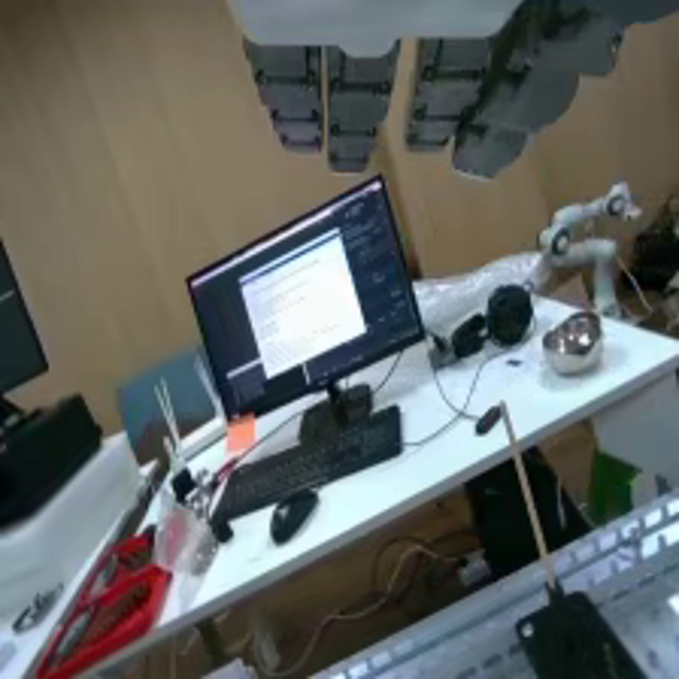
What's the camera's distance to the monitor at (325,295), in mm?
About 1055 mm
